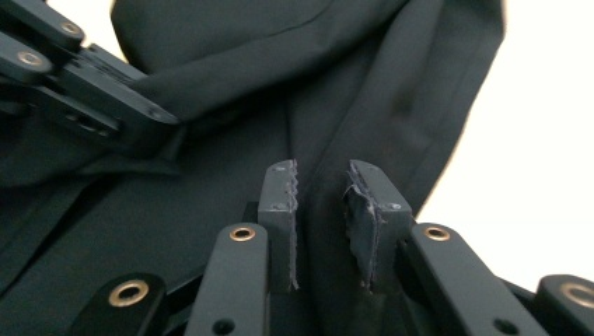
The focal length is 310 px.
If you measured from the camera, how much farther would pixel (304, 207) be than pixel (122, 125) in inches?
Pixel (304, 207) is farther by 1.5 in.
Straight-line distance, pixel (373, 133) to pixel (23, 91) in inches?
About 5.0 in.
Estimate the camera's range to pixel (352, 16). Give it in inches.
Close to 6.6 in.
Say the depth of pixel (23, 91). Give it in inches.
Close to 3.1 in.
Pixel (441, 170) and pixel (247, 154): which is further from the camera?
Looks like pixel (247, 154).
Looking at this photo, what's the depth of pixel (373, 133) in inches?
Close to 5.8 in.
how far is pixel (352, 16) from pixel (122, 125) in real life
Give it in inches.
My estimate is 5.3 in.
